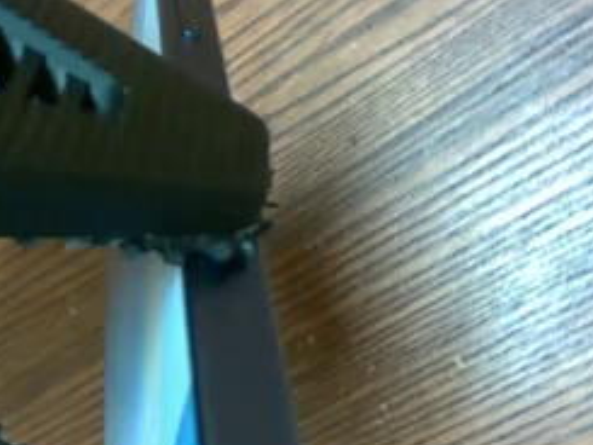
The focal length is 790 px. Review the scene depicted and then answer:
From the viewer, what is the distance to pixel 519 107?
0.213 metres

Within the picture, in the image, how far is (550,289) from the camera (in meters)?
0.201

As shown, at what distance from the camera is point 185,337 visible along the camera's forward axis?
0.251 ft

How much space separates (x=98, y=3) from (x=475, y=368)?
0.553 ft

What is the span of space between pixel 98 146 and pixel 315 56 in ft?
0.578

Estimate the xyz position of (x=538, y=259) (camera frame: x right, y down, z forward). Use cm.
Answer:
(5.8, 1.0, 20.4)

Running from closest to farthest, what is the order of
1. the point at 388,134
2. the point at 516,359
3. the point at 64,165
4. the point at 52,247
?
1. the point at 64,165
2. the point at 516,359
3. the point at 388,134
4. the point at 52,247

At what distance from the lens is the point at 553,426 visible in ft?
0.636

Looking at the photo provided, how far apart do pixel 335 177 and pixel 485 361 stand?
6.3cm

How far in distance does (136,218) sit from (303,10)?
0.599 ft

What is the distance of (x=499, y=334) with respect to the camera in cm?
20.2

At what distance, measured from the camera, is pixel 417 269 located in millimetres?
212

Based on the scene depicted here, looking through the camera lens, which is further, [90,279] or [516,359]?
[90,279]

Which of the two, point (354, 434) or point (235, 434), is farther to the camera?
point (354, 434)

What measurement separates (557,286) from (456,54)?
0.067 meters

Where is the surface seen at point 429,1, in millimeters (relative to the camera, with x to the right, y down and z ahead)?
(35, -59, 227)

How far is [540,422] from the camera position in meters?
0.195

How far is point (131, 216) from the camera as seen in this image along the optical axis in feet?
0.221

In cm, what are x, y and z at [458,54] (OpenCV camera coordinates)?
(4.2, -4.4, 22.2)

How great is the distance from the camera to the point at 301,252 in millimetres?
223

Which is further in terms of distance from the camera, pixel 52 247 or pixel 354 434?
pixel 52 247

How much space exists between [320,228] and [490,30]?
0.067 meters

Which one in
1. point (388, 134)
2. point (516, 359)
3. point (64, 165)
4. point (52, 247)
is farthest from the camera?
point (52, 247)
